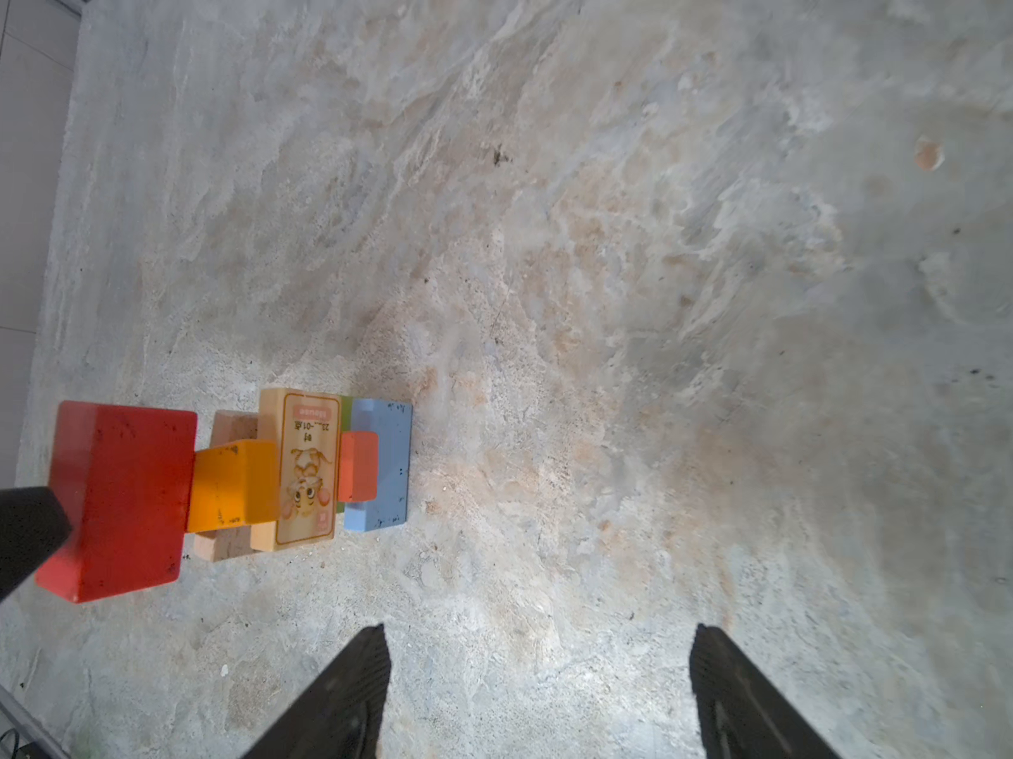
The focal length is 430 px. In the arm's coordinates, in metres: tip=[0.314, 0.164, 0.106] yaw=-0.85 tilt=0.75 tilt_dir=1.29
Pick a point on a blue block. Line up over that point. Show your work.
Blue block: at (380, 417)
Spot straight below the gripper: (633, 569)
Error right in the image: about -0.117 m
Error up in the image: about 0.064 m
Image right, in the arm's axes = (cos(yaw), sin(yaw)) = (cos(-0.85), sin(-0.85)) = (0.660, -0.751)
Image up, in the arm's axes = (-sin(yaw), cos(yaw)) = (0.751, 0.660)
Move = error right * image right + error up * image up = -0.117 * (0.660, -0.751) + 0.064 * (0.751, 0.660) = (-0.029, 0.130) m
Target = tip + move = (0.314, 0.164) + (-0.029, 0.130) = (0.285, 0.294) m
Length of the move = sqrt((-0.029)^2 + 0.130^2) = 0.133 m
Already lined up (within 0.02 m)? 0.133 >= 0.02, so no
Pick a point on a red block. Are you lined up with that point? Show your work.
Red block: at (123, 449)
Spot straight below the gripper: (633, 569)
Error right in the image: about -0.142 m
Error up in the image: about 0.046 m
Image right, in the arm's axes = (cos(yaw), sin(yaw)) = (cos(-0.85), sin(-0.85)) = (0.660, -0.751)
Image up, in the arm's axes = (-sin(yaw), cos(yaw)) = (0.751, 0.660)
Move = error right * image right + error up * image up = -0.142 * (0.660, -0.751) + 0.046 * (0.751, 0.660) = (-0.059, 0.137) m
Target = tip + move = (0.314, 0.164) + (-0.059, 0.137) = (0.255, 0.301) m
Length of the move = sqrt((-0.059)^2 + 0.137^2) = 0.149 m
Lined up (within 0.02 m)? 0.149 >= 0.02, so no
